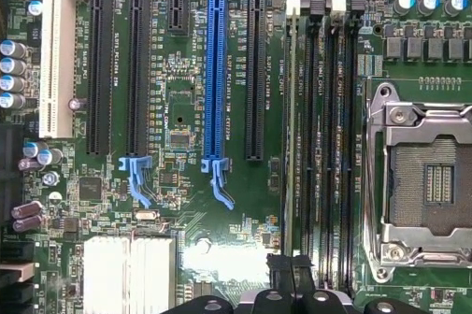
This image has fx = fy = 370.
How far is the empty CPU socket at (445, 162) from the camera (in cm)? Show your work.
True span ≈ 8.3 cm
Edges: (442, 267), (447, 103)
Span in pixels = √((447 - 442)² + (267 - 103)²) = 164 px
Distance = focal length × true span / span in pixels = 370 × 8.3 / 164 = 18.7 cm
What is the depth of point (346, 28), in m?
0.185
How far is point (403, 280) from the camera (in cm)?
18.9
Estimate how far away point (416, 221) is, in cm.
18.7
